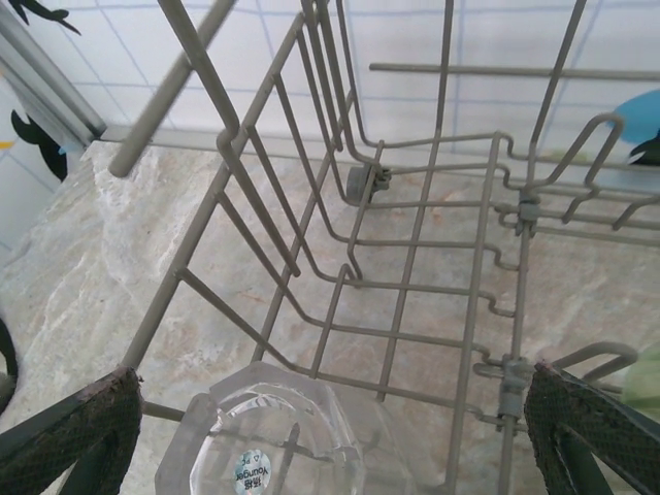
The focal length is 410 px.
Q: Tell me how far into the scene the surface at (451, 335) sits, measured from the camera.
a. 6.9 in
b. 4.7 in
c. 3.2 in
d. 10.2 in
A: d
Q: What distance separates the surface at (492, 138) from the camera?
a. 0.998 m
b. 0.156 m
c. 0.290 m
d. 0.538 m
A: c
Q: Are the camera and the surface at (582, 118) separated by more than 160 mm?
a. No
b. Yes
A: b
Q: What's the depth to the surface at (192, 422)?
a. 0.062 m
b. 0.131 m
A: b
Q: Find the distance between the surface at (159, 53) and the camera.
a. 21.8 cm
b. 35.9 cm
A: b
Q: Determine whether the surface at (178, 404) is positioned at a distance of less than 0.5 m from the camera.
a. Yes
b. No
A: a
